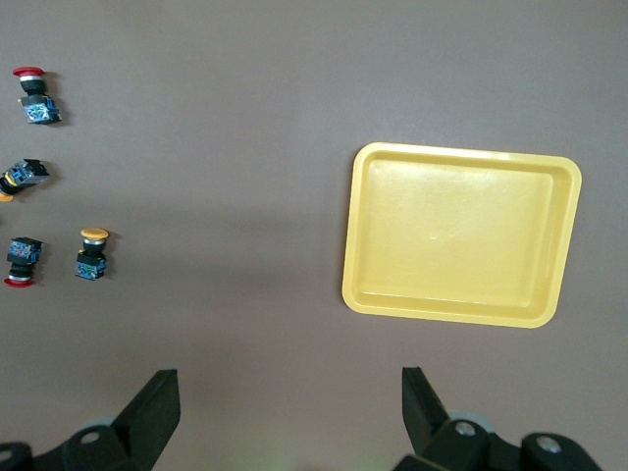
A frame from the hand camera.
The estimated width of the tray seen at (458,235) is 335 mm.
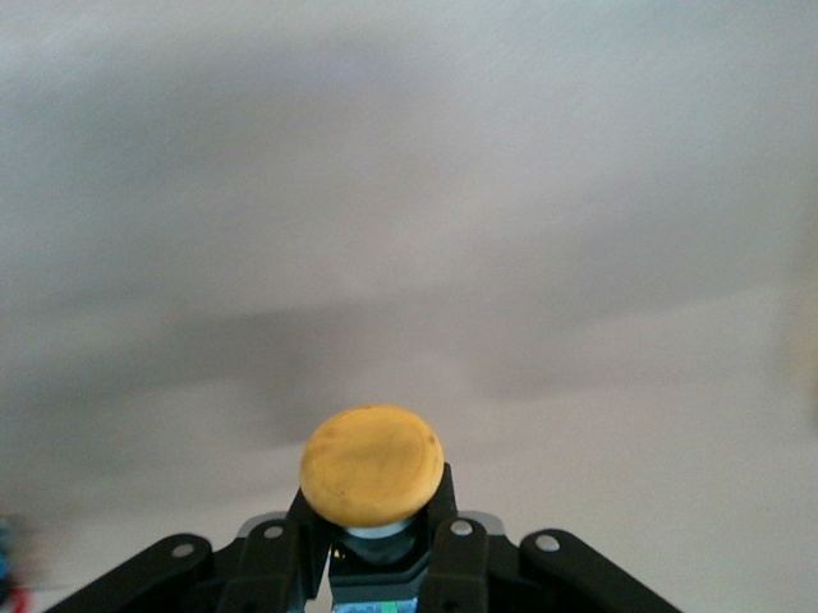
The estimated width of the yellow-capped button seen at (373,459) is 38 mm.
